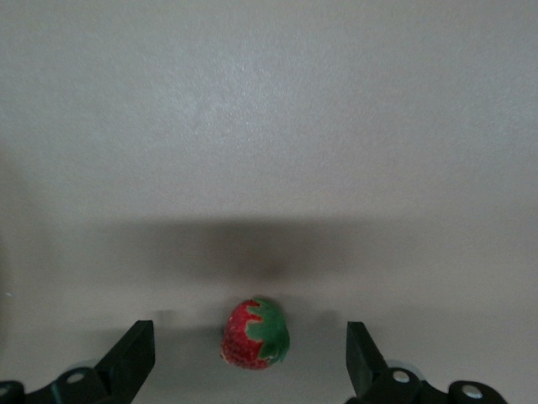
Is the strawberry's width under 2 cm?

no

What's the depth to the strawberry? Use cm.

approx. 14.3 cm

